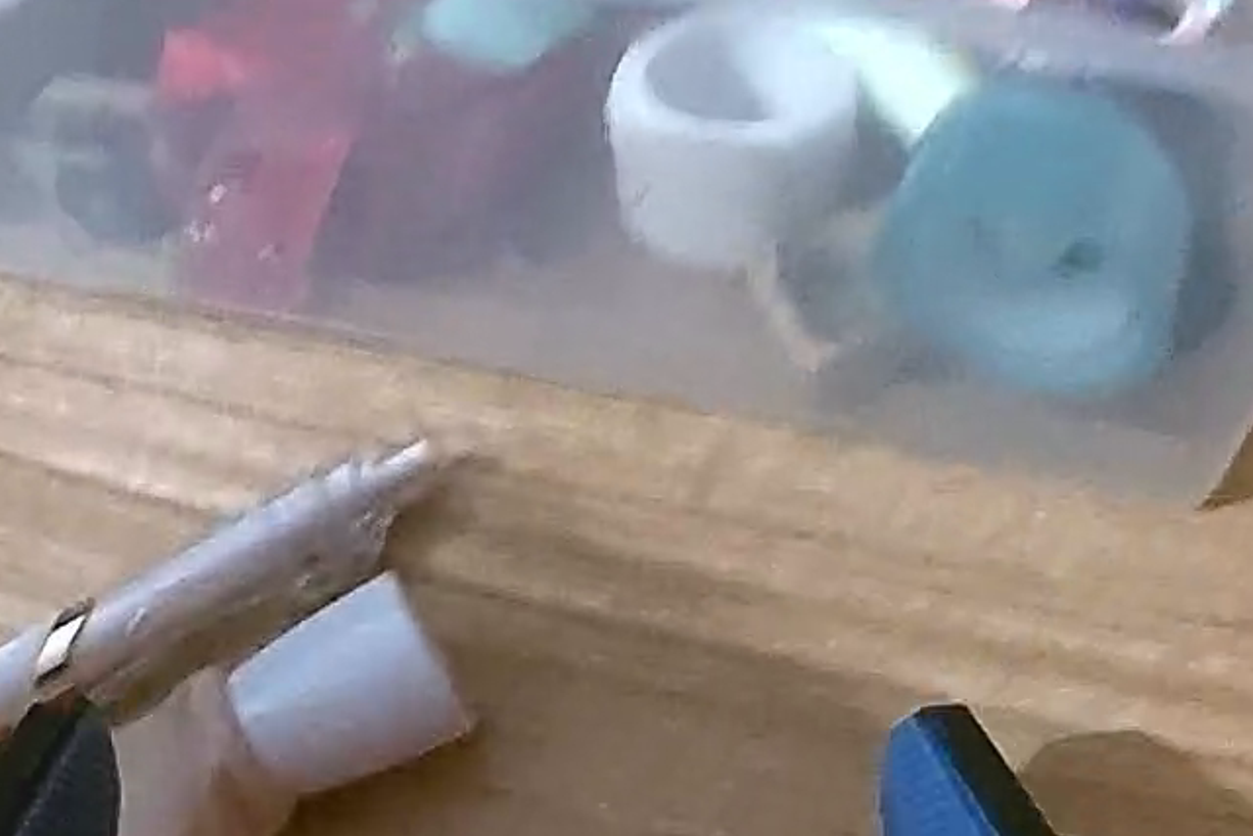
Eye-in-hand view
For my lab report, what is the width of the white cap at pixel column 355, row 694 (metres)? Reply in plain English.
0.024 m or so.
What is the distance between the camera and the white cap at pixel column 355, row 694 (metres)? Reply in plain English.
Around 0.133 m.
